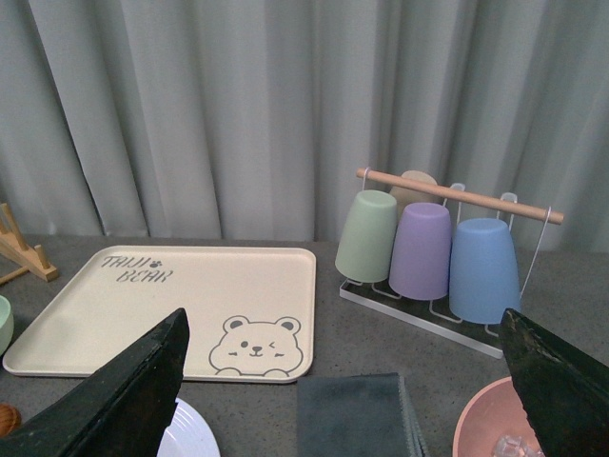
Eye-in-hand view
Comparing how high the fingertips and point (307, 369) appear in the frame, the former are higher.
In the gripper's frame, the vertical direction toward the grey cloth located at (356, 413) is down.
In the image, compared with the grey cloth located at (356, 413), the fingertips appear higher.
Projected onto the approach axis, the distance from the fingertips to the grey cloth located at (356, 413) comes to 16.8 cm.
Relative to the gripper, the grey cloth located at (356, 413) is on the right.
